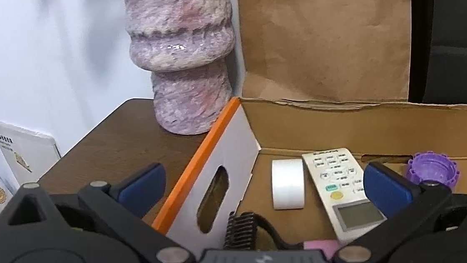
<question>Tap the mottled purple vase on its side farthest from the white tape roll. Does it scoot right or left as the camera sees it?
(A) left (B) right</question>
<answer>B</answer>
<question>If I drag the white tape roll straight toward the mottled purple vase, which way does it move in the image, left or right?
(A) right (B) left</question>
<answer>B</answer>
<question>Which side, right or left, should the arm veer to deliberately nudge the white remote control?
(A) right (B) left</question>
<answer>A</answer>
